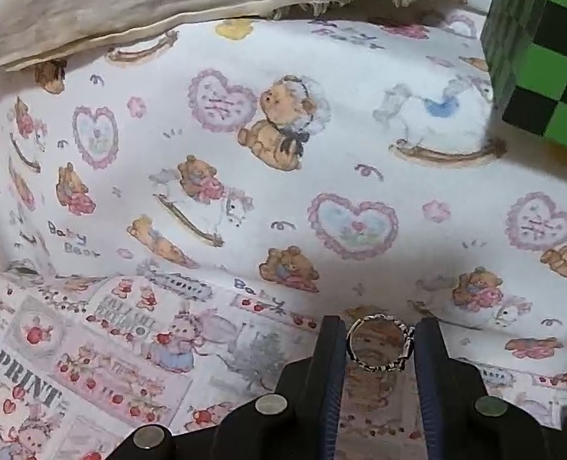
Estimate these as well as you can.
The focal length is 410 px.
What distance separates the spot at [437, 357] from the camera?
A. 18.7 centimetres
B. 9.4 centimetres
B
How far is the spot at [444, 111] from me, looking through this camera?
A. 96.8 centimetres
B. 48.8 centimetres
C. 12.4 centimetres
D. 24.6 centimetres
C
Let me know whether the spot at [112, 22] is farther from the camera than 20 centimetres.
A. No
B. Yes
A
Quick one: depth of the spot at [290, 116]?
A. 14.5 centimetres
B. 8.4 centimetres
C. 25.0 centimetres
A
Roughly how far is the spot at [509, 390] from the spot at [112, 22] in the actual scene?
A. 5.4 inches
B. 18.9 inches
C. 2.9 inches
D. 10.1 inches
D
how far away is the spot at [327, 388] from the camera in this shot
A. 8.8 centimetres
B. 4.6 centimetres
A
